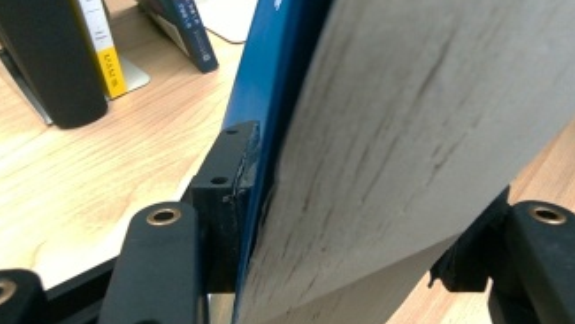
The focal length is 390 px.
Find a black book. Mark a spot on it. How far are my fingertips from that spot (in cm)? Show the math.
Where the fingertips would meet: at (324, 146), depth ≈ 10.8 cm
Black book: at (39, 30), depth ≈ 21.9 cm
Forward = object depth - fingertip depth = 21.9 - 10.8 = 11.1 cm
Right of the fingertips ≈ -15.9 cm
Down from the fingertips ≈ -7.1 cm
Straight-line distance = √(forward² + right² + down²) = √(11.1² + (-15.9)² + (-7.1)²) = 20.7 cm
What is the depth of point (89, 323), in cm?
6.2
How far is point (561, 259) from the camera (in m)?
0.06
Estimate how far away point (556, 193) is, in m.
0.24
